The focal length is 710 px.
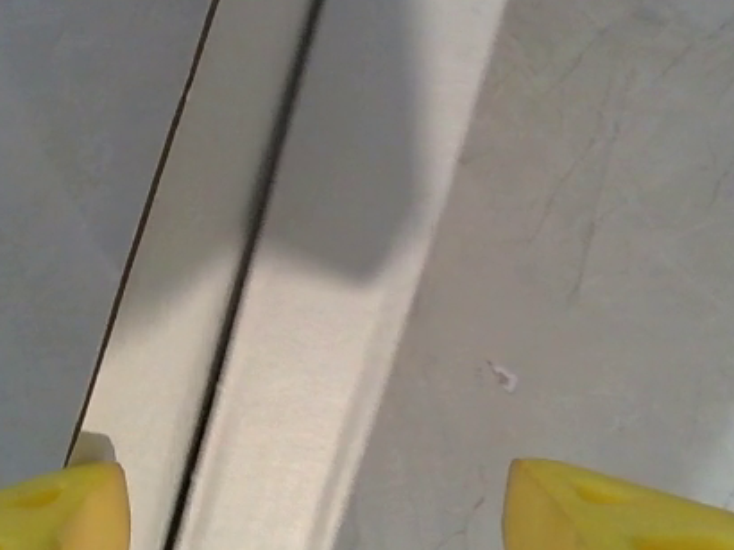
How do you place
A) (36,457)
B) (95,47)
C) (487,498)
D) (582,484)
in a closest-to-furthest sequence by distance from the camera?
(582,484), (487,498), (36,457), (95,47)

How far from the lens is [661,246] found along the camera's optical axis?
225 millimetres

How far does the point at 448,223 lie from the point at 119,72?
0.144 meters

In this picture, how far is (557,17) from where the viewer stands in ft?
0.790

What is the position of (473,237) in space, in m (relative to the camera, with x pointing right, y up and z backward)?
(0.035, 0.013, -0.236)

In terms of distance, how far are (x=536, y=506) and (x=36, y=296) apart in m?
0.231

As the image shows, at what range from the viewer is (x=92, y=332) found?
25.6cm

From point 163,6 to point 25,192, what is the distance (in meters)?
0.093

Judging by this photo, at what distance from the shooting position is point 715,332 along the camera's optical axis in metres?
0.219

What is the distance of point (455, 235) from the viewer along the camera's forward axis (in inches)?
9.32

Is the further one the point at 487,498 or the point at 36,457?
the point at 36,457

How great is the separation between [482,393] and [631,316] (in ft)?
0.168

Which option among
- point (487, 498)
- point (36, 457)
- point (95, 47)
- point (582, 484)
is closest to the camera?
point (582, 484)

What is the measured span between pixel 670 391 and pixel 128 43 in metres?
0.231

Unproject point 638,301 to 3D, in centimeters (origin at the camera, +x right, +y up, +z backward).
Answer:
(8.3, -0.8, -22.4)

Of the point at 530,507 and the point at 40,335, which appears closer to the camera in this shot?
the point at 530,507

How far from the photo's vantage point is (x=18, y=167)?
27.2cm

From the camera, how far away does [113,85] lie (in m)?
0.269

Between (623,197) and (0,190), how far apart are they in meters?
0.234

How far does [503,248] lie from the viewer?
0.234 meters

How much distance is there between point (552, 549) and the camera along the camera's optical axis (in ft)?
0.264

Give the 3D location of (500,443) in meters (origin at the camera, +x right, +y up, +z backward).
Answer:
(0.041, -0.052, -0.226)

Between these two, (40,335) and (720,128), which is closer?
(720,128)
